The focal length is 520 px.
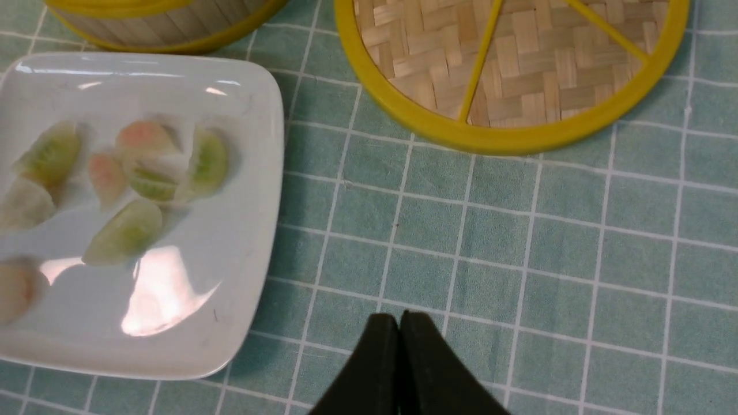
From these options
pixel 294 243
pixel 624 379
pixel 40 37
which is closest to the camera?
pixel 624 379

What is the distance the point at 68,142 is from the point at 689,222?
449mm

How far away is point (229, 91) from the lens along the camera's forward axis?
1.303ft

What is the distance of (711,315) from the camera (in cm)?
33.5

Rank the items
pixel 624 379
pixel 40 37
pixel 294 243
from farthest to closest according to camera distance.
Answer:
pixel 40 37 > pixel 294 243 > pixel 624 379

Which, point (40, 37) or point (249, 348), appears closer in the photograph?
point (249, 348)

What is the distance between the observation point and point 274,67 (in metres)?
0.406

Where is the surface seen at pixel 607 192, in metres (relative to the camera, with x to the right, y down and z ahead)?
(0.155, -0.017, 0.358)

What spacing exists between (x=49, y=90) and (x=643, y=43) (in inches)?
17.49

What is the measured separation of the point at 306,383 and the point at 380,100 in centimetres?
20.5

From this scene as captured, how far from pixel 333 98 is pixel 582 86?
0.579 feet

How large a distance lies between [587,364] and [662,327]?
53 millimetres

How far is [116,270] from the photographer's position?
383 mm

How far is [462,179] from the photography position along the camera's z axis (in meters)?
0.371

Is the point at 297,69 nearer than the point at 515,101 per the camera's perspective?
No

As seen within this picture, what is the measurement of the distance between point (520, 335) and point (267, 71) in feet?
0.838

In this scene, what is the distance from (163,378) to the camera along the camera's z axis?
34.9cm

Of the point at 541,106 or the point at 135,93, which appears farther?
the point at 135,93

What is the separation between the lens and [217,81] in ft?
1.306

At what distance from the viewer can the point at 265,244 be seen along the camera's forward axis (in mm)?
363

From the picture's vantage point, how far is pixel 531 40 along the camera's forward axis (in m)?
0.357

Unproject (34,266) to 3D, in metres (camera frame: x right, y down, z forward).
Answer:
(-0.257, 0.037, 0.390)

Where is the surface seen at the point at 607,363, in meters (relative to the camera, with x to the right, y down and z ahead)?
(0.145, 0.094, 0.336)
